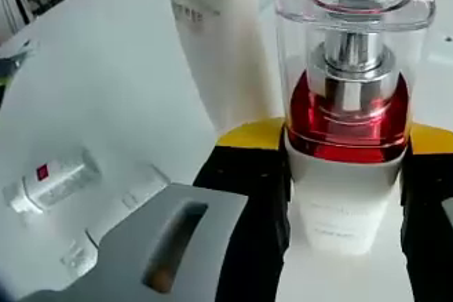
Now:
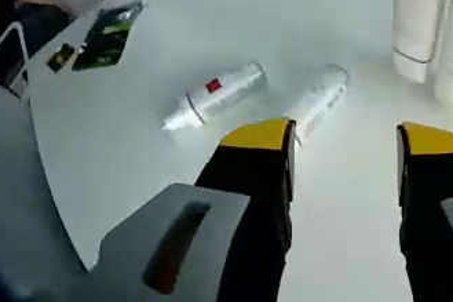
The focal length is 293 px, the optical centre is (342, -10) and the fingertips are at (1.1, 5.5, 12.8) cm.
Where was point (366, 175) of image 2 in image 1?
out of view
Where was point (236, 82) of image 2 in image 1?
[61, 172]
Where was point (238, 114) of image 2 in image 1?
[74, 207]
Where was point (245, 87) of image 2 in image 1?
[73, 179]
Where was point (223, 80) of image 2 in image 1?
[50, 168]
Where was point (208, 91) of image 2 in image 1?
[38, 179]
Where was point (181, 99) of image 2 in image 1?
[19, 184]
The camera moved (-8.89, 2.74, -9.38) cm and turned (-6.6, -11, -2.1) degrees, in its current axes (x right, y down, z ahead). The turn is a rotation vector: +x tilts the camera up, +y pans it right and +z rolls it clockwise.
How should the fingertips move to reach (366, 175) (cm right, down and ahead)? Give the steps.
Match in image 1: out of view, so can't triangulate
Estimated depth: about 19.7 cm
Right of the camera: about 1.9 cm
Down from the camera: about 14.6 cm
Offset = (right, down, depth) - fingertips = (1.9, 14.6, 19.7) - (1.1, 5.5, 12.8) = (0.8, 9.1, 6.9) cm
Would closing now pinch that exact spot? no
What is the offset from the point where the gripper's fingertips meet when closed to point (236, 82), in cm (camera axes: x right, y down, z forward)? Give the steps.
Match in image 1: (61, 172)
Lens distortion: too large to triangulate
Estimated depth: about 25.1 cm
Right of the camera: about -10.0 cm
Down from the camera: about 8.6 cm
Offset = (right, down, depth) - fingertips = (-10.0, 8.6, 25.1) - (1.1, 5.5, 12.8) = (-11.1, 3.1, 12.3) cm
Would closing now pinch that exact spot? no
